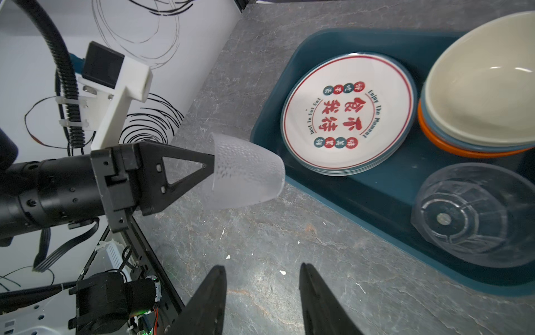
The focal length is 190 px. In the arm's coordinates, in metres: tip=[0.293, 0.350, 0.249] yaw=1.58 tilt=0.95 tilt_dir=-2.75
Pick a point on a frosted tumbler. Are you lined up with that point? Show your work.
Frosted tumbler: at (474, 204)
Spot straight below the gripper: (331, 255)
Gap right in the image ≈ 0.177 m
Gap up in the image ≈ 0.054 m
Image right, in the arm's axes = (cos(yaw), sin(yaw)) = (cos(1.58), sin(1.58)) = (-0.009, 1.000)
Image up, in the arm's axes = (-sin(yaw), cos(yaw)) = (-1.000, -0.009)
Move = gap right · image right + gap up · image up = 0.177 · (-0.009, 1.000) + 0.054 · (-1.000, -0.009) = (-0.056, 0.177) m
Target = tip + move = (0.293, 0.350) + (-0.056, 0.177) = (0.237, 0.527) m
Length of the move = √((-0.056)² + 0.177²) = 0.186 m
Lined up (within 0.02 m)? 0.186 ≥ 0.02, so no
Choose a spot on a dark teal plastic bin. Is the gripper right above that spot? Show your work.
Dark teal plastic bin: at (372, 197)
Spot straight below the gripper: (331, 255)
Gap right in the image ≈ 0.072 m
Gap up in the image ≈ 0.074 m
Image right, in the arm's axes = (cos(yaw), sin(yaw)) = (cos(1.58), sin(1.58)) = (-0.009, 1.000)
Image up, in the arm's axes = (-sin(yaw), cos(yaw)) = (-1.000, -0.009)
Move = gap right · image right + gap up · image up = 0.072 · (-0.009, 1.000) + 0.074 · (-1.000, -0.009) = (-0.075, 0.071) m
Target = tip + move = (0.293, 0.350) + (-0.075, 0.071) = (0.218, 0.421) m
Length of the move = √((-0.075)² + 0.071²) = 0.103 m
Lined up (within 0.02 m)? 0.103 ≥ 0.02, so no
